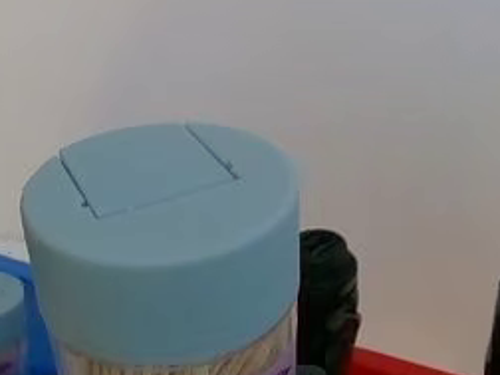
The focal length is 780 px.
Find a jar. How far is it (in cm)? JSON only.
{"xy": [159, 227], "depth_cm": 11.9}
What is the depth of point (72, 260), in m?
0.117
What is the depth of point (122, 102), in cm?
54.7
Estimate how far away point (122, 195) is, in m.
0.128
